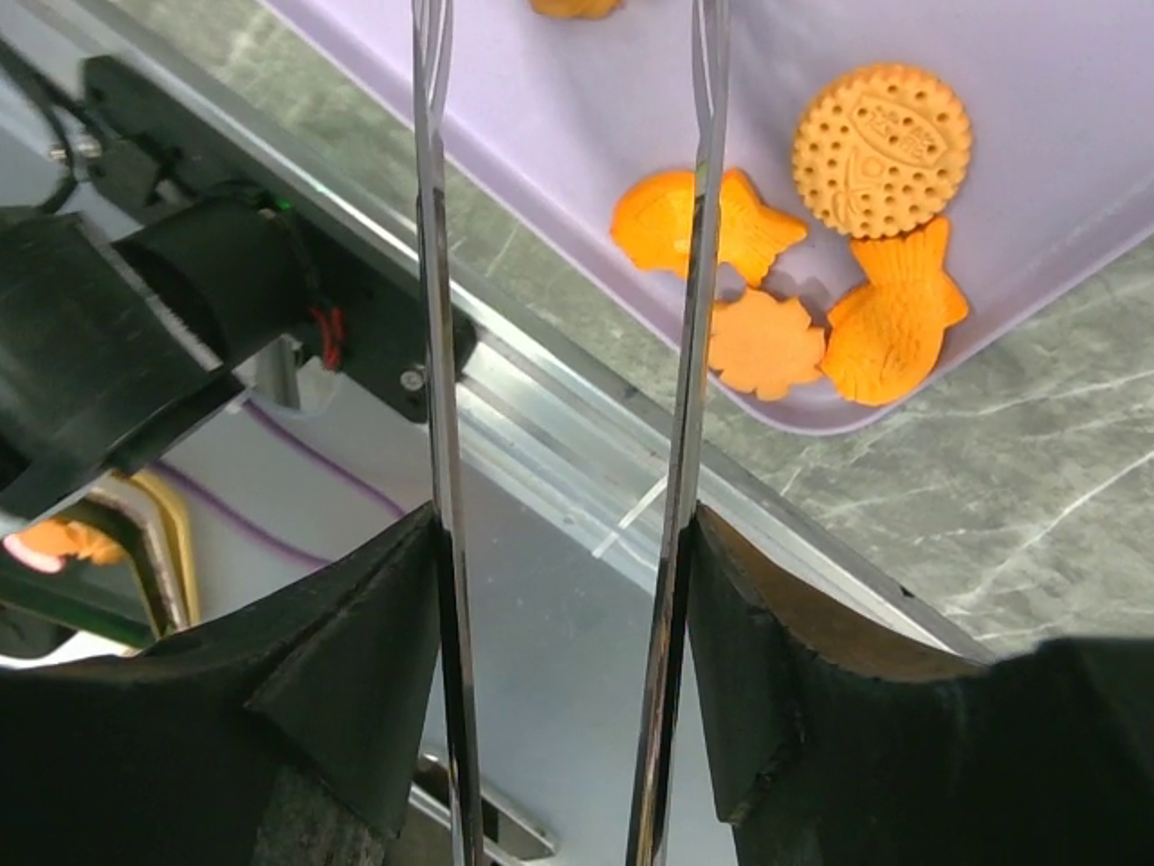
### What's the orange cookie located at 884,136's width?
around 4.6 centimeters

